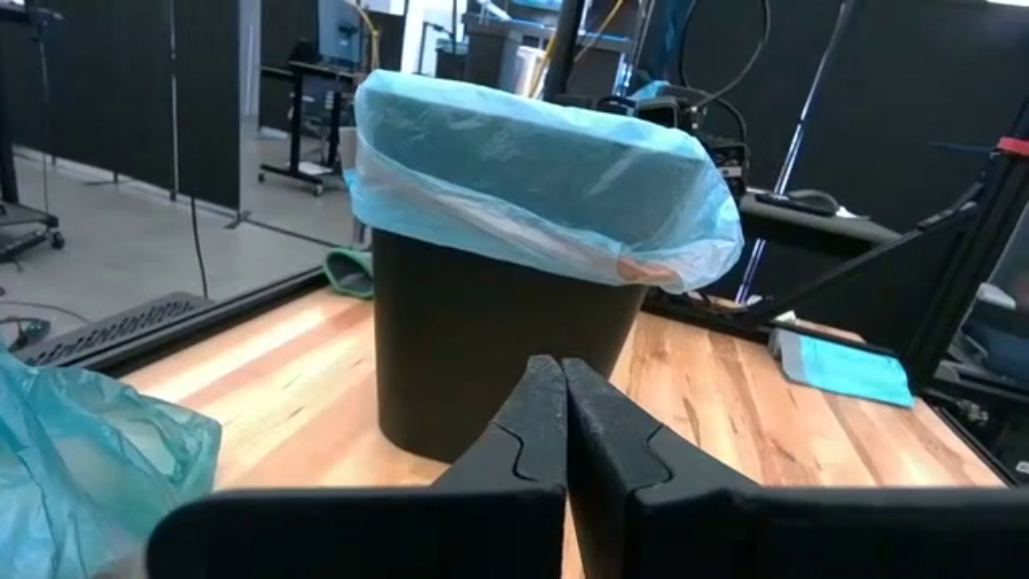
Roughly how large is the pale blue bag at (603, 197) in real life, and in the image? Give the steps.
True size ≈ 22.4 cm
Edge pixels: (359, 147), (738, 226)
Size in the image = √((738 − 359)² + (226 − 147)²) = 387 px
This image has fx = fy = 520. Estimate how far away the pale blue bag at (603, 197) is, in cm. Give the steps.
Depth = focal length × true size ÷ size in the image = 520 × 22.4 ÷ 387 = 30.1 cm
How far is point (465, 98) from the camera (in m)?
0.271
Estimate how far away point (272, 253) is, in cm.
274.3
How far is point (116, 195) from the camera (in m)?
3.198
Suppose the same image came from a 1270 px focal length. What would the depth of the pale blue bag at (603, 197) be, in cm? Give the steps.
Depth = focal length × true size ÷ size in the image = 1270 × 22.4 ÷ 387 = 73.5 cm
